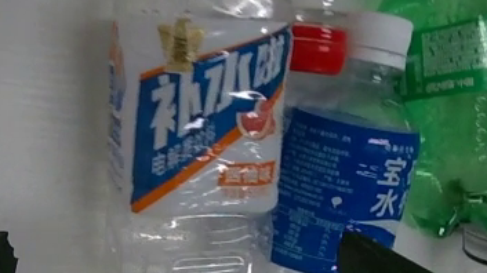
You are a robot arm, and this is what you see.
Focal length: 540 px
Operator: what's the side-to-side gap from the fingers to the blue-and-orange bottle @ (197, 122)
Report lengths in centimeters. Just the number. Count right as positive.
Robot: +0.7
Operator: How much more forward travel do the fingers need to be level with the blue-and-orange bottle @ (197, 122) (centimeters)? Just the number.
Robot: 5.6
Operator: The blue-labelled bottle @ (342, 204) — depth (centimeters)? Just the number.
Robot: 22.5
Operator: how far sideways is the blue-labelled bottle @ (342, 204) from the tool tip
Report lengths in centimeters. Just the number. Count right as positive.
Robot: +6.8
